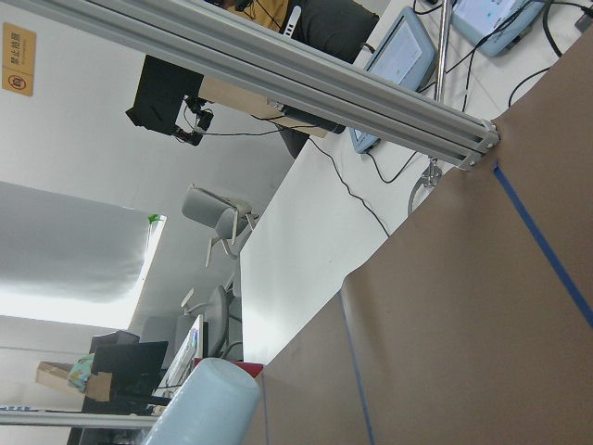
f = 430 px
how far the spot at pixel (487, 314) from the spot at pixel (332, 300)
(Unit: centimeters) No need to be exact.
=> 38 cm
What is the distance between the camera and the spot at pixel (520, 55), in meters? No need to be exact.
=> 0.70 m
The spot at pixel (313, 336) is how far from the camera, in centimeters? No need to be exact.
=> 90 cm
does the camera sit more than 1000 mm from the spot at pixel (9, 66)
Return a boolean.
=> true
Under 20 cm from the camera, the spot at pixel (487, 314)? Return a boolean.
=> false
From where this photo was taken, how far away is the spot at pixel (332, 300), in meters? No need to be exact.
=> 0.87 m
